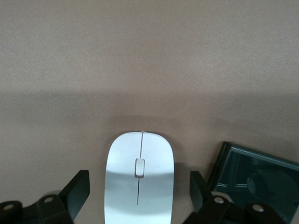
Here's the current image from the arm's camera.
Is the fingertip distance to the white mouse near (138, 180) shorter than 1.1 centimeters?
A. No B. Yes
A.
